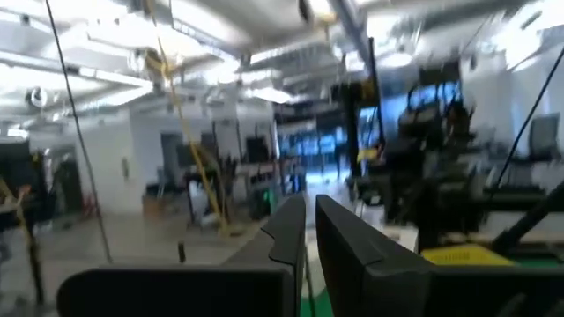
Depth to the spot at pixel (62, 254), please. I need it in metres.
About 3.780 m.

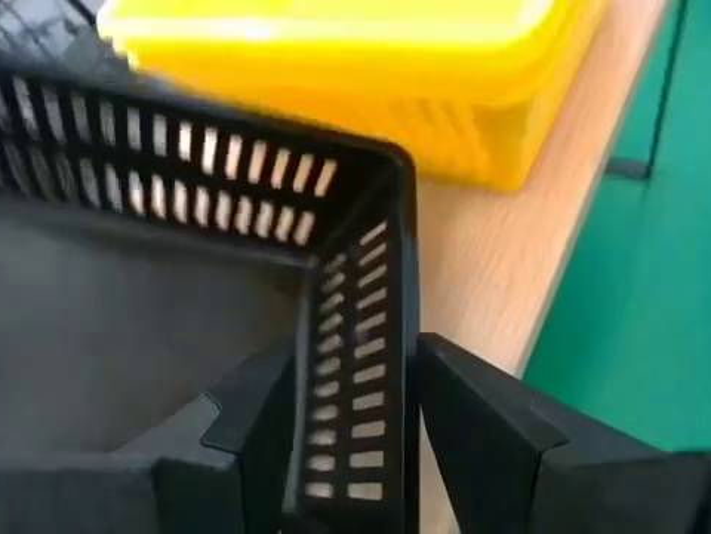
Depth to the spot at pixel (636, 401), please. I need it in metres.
About 0.245 m.

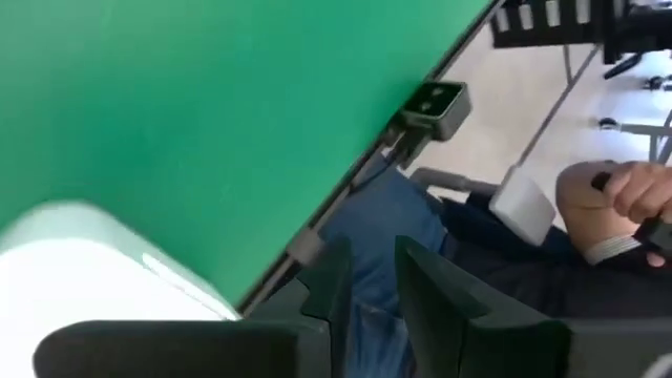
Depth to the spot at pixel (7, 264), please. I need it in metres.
About 0.152 m.

